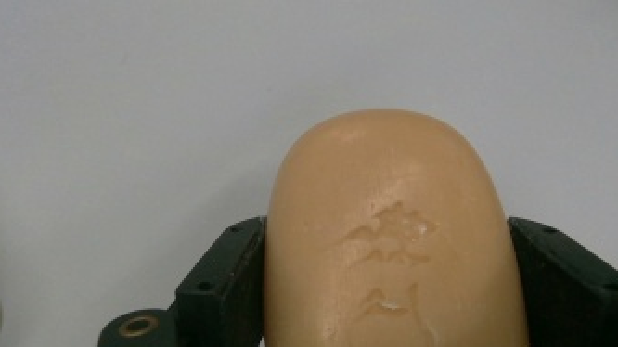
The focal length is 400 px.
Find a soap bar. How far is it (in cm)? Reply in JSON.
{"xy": [396, 333], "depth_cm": 7.4}
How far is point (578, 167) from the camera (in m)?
0.177
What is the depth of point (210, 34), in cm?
21.6
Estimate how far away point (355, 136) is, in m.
0.091
